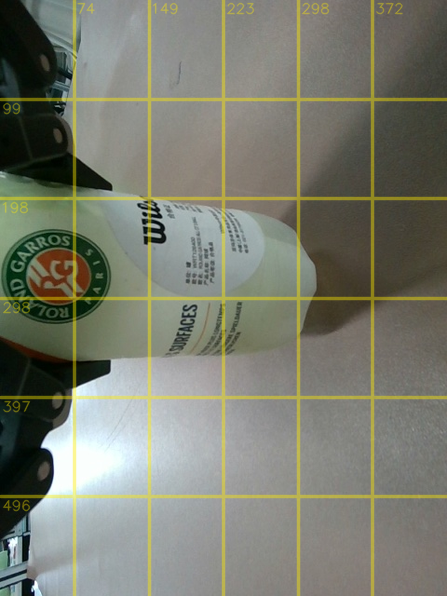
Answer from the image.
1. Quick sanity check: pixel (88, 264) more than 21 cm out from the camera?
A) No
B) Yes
A
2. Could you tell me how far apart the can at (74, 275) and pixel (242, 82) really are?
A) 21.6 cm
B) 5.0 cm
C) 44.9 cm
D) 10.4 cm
A
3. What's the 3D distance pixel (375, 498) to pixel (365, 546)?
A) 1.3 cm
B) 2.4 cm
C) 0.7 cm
B
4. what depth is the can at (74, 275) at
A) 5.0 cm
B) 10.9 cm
B
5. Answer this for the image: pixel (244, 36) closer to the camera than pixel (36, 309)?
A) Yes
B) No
B
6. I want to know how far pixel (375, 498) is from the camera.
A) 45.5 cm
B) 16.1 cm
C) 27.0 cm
B
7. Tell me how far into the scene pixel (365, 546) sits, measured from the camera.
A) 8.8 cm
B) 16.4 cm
B
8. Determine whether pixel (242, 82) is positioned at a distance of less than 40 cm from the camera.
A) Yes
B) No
A
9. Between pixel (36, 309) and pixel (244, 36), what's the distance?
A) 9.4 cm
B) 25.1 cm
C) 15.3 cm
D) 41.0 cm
B
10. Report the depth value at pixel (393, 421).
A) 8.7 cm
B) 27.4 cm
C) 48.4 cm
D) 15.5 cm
D
